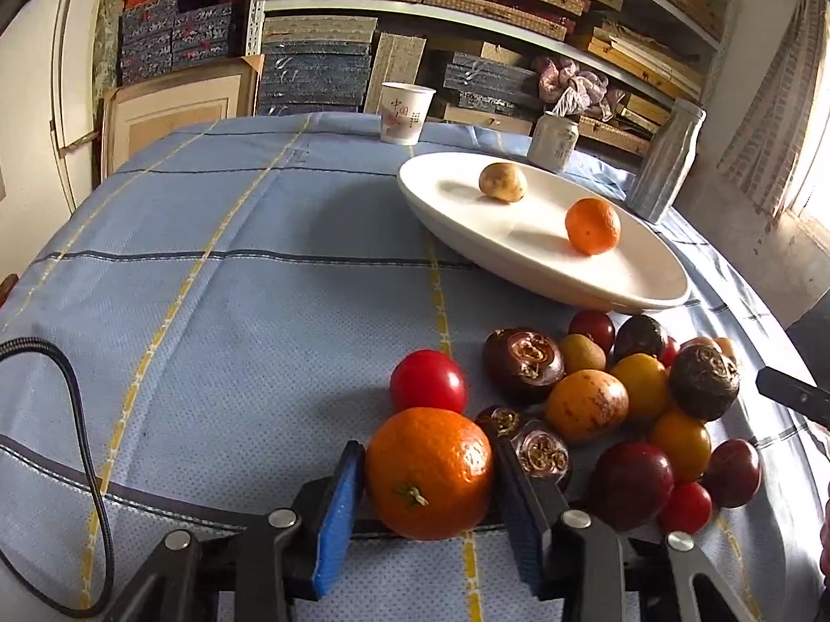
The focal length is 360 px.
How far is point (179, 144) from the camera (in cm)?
34.0
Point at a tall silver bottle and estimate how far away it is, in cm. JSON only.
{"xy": [672, 152], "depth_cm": 36.6}
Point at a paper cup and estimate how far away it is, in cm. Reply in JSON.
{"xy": [405, 104], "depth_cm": 37.6}
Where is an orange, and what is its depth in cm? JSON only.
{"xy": [428, 461], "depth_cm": 10.4}
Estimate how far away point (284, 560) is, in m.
0.065
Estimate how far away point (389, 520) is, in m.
0.107
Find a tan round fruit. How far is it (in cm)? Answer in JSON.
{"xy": [587, 402], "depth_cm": 14.1}
